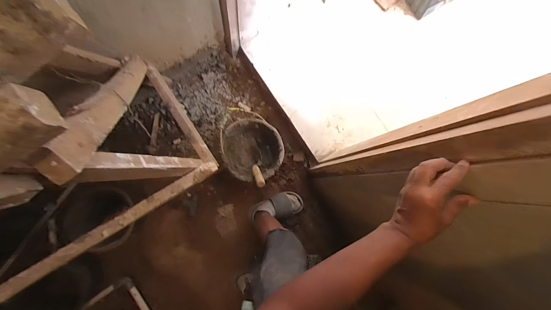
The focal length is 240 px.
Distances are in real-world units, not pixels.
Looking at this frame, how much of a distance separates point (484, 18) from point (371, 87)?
65.5 centimetres

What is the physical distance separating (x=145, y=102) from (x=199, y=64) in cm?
32.8

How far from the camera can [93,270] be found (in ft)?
3.524

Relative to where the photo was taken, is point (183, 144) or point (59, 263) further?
point (183, 144)

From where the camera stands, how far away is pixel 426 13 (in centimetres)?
124.6

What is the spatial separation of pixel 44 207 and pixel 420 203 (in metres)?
1.573

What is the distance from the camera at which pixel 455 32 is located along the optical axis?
4.095ft

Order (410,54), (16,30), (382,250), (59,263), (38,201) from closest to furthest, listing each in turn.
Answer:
1. (16,30)
2. (382,250)
3. (59,263)
4. (38,201)
5. (410,54)

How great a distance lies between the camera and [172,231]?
119.6cm

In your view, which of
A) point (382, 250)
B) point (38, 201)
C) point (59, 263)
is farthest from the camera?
point (38, 201)

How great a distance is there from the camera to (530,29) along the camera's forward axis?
1.116 metres

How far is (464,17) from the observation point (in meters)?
1.263

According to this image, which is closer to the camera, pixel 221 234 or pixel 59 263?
pixel 59 263

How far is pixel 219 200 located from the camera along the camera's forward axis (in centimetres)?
118.7

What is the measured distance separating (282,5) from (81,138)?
115.9cm

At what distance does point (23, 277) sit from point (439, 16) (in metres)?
1.999

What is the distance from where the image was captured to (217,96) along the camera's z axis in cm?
126.8

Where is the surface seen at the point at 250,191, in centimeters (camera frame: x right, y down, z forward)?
(-12.7, 18.2, 119.6)

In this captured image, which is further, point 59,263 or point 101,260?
point 101,260

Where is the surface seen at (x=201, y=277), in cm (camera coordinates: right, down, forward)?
(-36.6, 60.8, 118.1)

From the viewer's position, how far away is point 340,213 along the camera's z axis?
3.854 feet

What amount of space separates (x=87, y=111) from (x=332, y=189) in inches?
39.67

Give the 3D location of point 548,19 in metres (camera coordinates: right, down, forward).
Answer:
(1.250, -0.618, 1.093)
